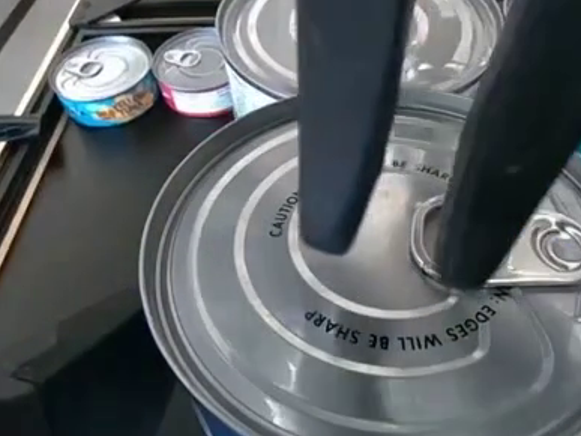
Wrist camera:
* **fingertips → the silver tin located at (401, 286):** 2.9 centimetres.
